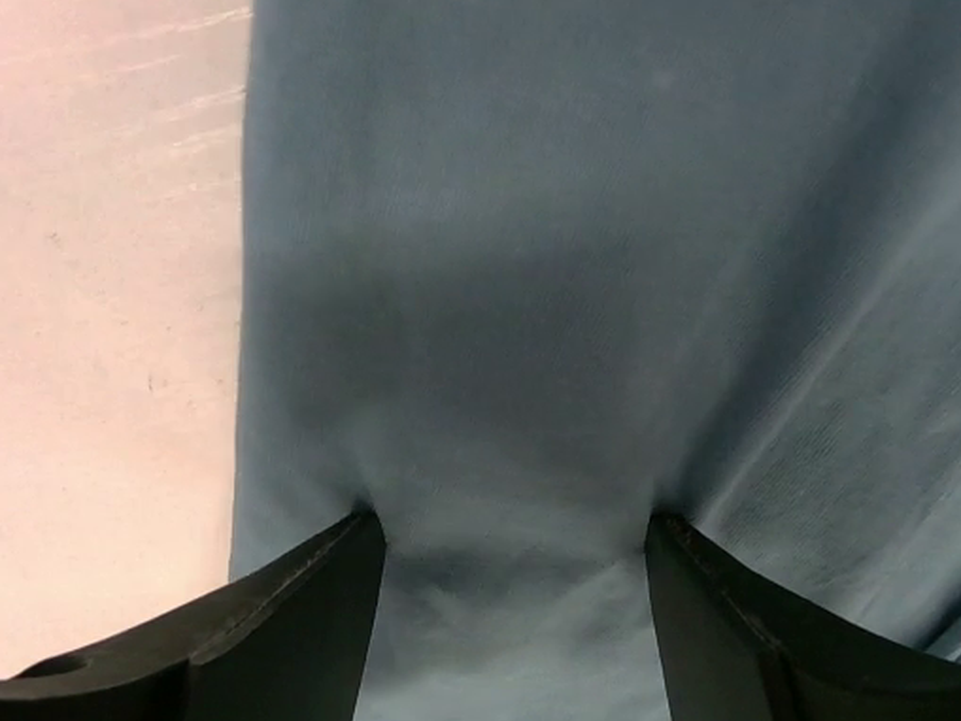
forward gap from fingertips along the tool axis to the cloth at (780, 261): 1 cm
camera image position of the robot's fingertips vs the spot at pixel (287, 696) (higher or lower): higher
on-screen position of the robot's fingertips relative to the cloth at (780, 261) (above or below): below
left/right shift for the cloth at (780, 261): right by 4 cm
